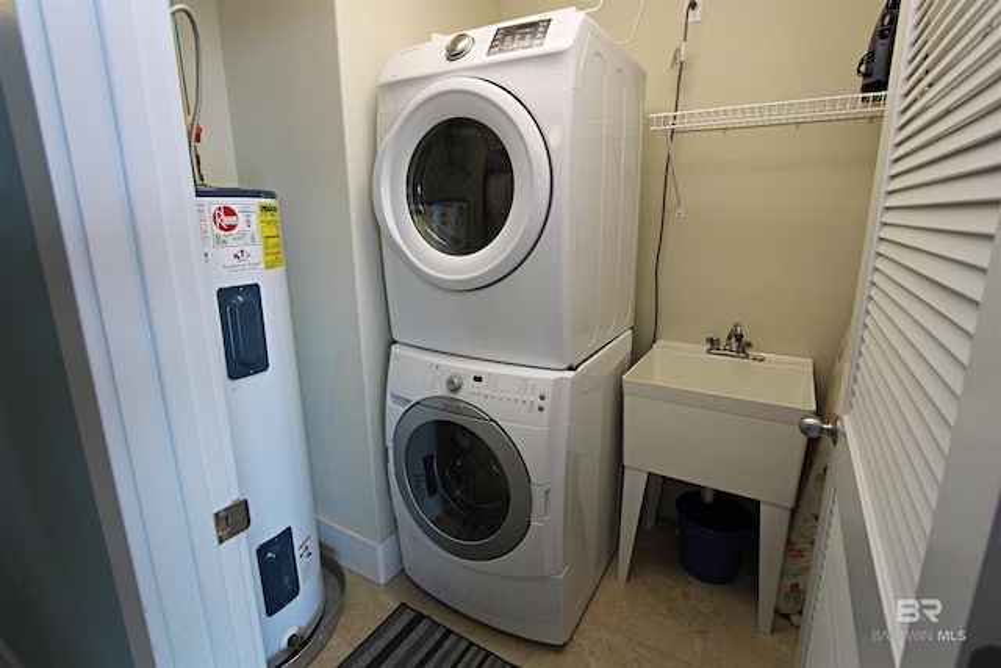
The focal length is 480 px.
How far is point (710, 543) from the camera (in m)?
1.72
